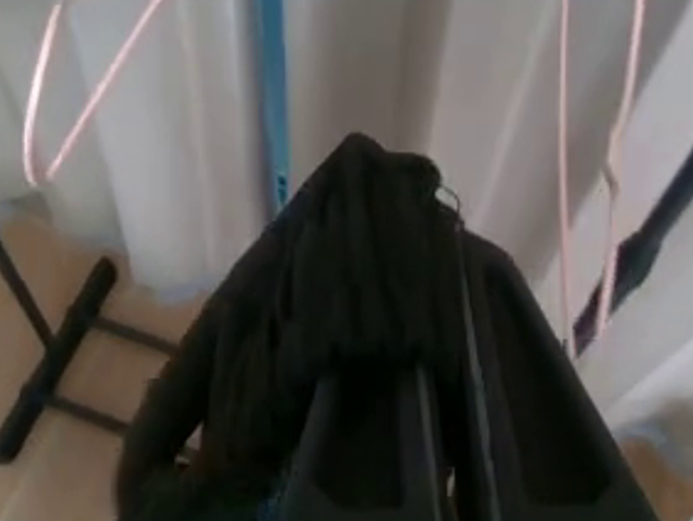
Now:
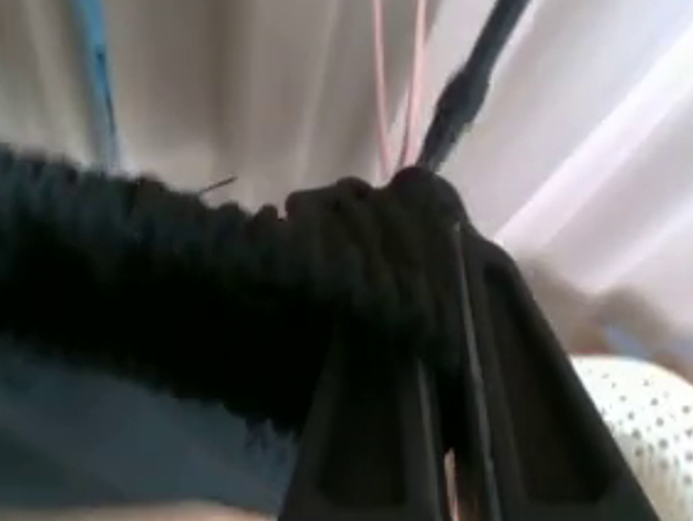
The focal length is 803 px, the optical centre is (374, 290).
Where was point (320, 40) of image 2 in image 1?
[486, 183]
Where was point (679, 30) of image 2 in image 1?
out of view
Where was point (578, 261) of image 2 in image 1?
out of view
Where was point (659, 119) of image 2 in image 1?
out of view
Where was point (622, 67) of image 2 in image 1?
out of view
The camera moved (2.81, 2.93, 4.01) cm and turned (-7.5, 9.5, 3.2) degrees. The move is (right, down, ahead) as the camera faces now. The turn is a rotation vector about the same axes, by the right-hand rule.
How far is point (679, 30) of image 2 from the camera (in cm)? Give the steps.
In image 1: out of view, so can't triangulate
Depth by eye ≈ 76.3 cm
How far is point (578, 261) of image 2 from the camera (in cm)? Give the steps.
In image 1: out of view, so can't triangulate
Depth by eye ≈ 124.5 cm
